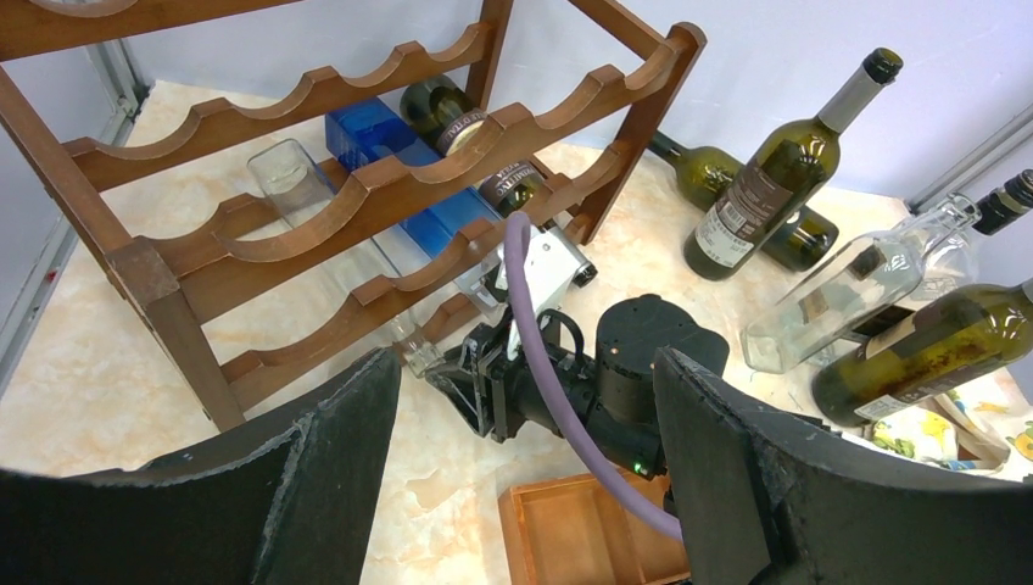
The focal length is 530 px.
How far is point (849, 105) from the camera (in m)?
0.468
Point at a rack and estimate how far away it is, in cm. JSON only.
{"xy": [184, 277], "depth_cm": 20.7}
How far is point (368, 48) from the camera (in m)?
0.610
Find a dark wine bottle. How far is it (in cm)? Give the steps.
Position in the image: (966, 334)
Opposite edges: (912, 315), (946, 391)
Span in the image = √((946 − 912)² + (391 − 315)²) = 83 px
Actual span ≈ 7.7 cm
Depth = focal length × actual span ÷ span in the image = 530 × 7.7 ÷ 83 = 49.2 cm
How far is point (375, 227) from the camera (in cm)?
27.5
